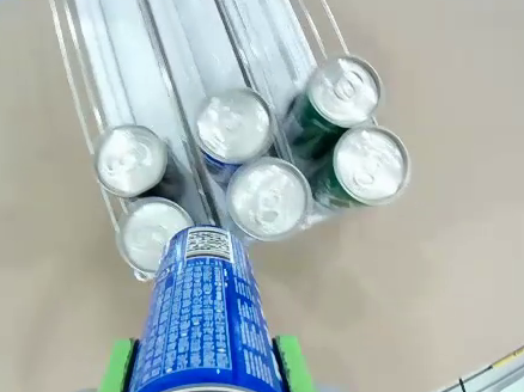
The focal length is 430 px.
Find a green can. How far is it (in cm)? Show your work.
Pixel: (366, 170)
Opposite edges: (357, 128), (363, 205)
Apparent size = sqrt((363 - 357)^2 + (205 - 128)^2) = 77 px
Real size ≈ 5.0 cm
Depth = focal length * real size / apparent size = 430 * 5.0 / 77 = 27.9 cm
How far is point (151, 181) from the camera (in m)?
0.285
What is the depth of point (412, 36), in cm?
40.1
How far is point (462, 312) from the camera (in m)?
0.395
